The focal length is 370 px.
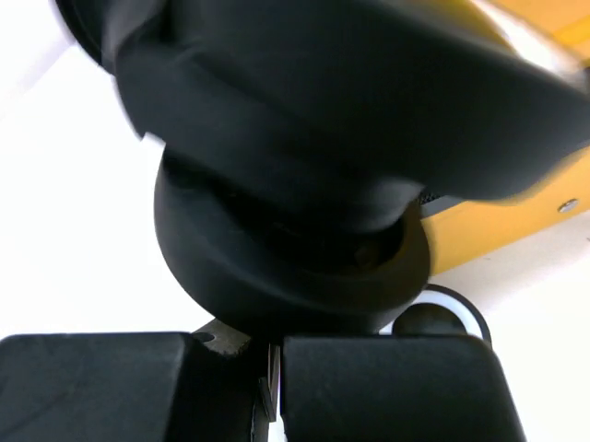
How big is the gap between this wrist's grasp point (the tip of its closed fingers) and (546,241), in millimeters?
165

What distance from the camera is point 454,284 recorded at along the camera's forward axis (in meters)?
0.218

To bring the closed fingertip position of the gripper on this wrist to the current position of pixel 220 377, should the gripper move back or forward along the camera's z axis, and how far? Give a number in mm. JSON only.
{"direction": "back", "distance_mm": 103}

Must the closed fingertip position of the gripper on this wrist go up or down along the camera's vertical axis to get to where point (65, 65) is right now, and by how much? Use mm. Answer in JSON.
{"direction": "up", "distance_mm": 298}

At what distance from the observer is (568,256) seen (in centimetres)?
20.4

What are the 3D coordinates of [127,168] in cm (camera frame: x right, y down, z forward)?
(-18.5, -6.0, 39.6)

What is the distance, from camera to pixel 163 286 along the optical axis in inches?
11.43

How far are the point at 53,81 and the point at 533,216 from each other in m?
0.727

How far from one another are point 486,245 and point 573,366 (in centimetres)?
7.2

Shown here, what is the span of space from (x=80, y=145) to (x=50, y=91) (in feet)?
0.713

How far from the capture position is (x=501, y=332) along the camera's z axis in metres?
0.195

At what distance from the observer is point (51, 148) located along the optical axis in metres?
0.482

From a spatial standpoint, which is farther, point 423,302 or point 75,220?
point 75,220

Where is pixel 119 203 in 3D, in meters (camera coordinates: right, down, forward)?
(-0.180, -0.021, 0.368)

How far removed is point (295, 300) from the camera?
67mm

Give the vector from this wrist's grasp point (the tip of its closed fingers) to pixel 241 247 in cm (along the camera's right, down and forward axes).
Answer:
(-0.5, -1.5, -8.1)

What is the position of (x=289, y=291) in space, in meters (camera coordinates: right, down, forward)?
(-0.001, 0.013, 0.067)

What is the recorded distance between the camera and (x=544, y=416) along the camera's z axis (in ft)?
0.559

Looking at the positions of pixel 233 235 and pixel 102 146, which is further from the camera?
pixel 102 146

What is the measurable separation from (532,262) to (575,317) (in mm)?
35

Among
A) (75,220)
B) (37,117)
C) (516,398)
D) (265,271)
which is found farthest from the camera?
(37,117)

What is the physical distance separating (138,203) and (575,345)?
0.354 m

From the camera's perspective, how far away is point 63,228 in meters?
0.377

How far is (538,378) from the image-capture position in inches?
7.04

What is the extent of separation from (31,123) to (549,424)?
0.691 metres

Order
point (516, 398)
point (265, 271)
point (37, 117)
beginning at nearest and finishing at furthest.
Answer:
point (265, 271)
point (516, 398)
point (37, 117)

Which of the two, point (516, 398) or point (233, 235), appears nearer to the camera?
point (233, 235)
